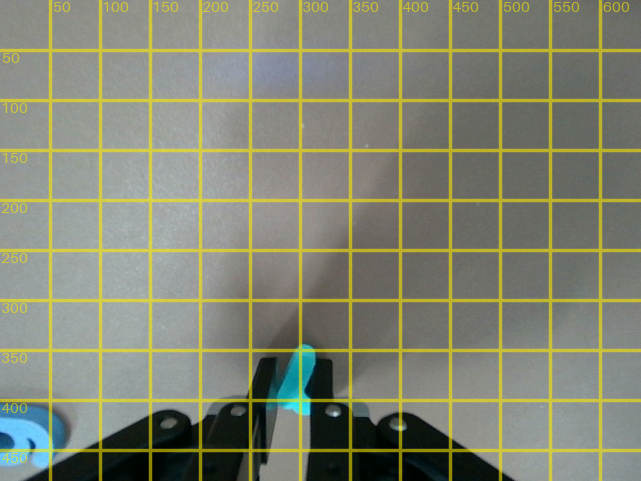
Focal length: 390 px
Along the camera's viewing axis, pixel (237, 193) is 14.2 centimetres out.
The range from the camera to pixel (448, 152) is 14.0 centimetres.
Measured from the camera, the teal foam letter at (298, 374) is 14.7 centimetres away.
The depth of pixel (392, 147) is 13.9 centimetres.
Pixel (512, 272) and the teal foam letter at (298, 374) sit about 9.2 centimetres from each other.
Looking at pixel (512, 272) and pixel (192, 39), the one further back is pixel (512, 272).
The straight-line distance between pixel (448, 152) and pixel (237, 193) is 7.8 centimetres.
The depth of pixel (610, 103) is 13.6 centimetres.
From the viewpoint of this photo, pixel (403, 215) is 14.5 centimetres away.
